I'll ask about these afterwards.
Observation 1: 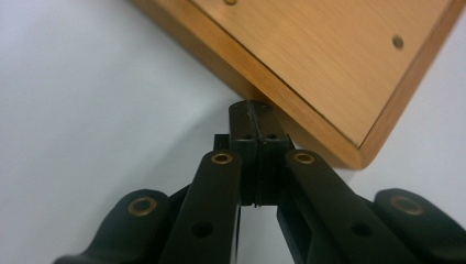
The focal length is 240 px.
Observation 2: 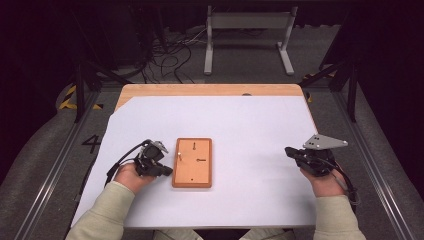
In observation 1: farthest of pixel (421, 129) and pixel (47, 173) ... pixel (421, 129)
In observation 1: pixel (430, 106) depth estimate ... 16.5 centimeters
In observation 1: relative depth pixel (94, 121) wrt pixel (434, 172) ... -4.0 centimeters
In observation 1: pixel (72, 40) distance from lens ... 12.2 centimeters
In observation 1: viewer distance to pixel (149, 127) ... 12.7 centimeters
